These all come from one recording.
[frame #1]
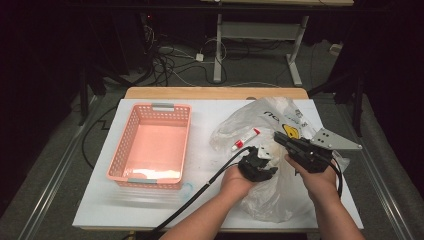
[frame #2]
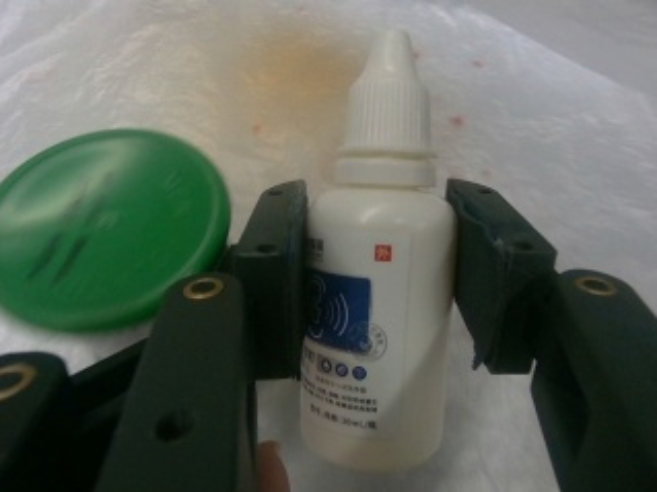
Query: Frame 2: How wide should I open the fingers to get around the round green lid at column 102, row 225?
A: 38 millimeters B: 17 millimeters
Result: A: 38 millimeters
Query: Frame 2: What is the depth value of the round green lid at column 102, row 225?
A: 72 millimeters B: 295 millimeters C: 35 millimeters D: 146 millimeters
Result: A: 72 millimeters
